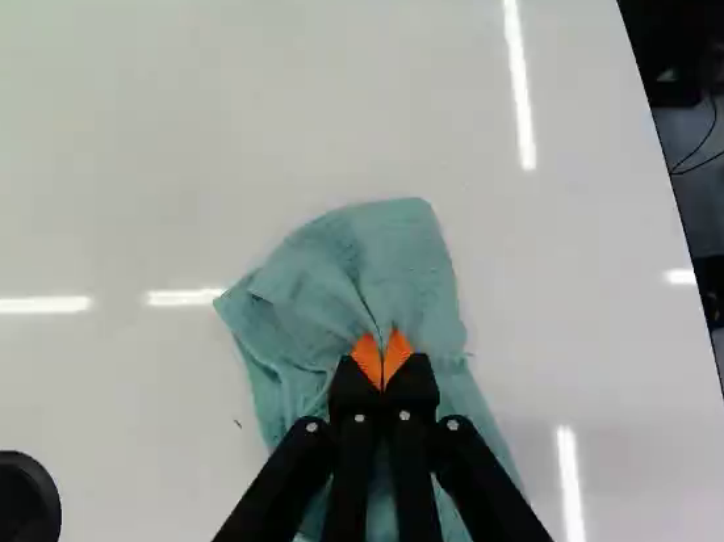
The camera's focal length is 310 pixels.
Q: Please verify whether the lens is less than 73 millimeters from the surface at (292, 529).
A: no
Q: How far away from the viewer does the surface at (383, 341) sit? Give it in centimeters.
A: 17.4 centimeters
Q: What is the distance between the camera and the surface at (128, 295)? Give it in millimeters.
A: 236 millimeters
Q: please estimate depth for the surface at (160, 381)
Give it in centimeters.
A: 22.1 centimeters
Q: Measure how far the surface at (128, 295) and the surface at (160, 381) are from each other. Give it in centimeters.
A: 6.8 centimeters
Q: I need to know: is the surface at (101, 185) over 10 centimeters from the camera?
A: yes
